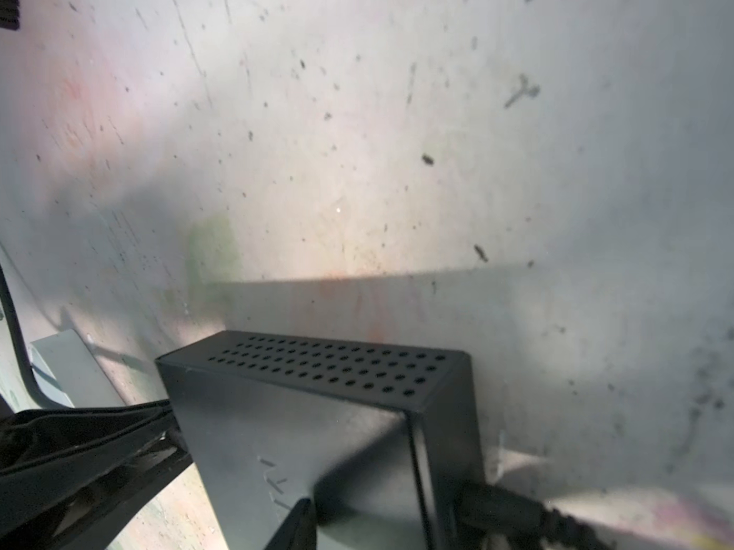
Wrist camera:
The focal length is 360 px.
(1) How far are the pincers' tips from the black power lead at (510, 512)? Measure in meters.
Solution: 0.033
